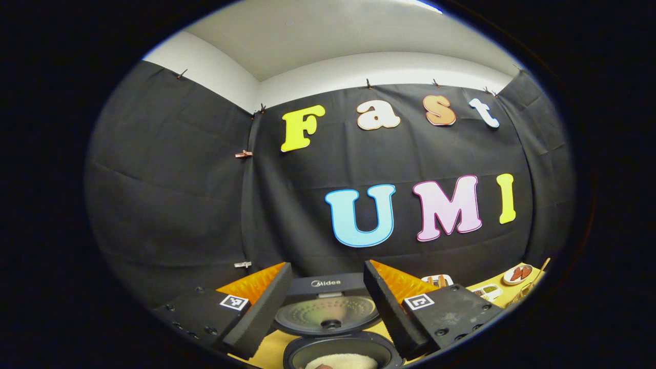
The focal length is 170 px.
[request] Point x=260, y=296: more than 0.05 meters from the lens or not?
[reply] yes
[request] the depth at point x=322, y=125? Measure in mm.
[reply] It's about 887 millimeters away.
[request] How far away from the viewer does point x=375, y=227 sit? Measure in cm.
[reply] Roughly 66.6 centimeters from the viewpoint.
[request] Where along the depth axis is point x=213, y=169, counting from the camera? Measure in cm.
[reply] Estimated at 69.6 centimeters.
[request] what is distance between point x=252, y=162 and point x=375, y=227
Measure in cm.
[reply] The distance is about 80.5 centimeters.
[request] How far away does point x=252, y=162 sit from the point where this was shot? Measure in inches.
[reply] About 36.2 inches from the camera.
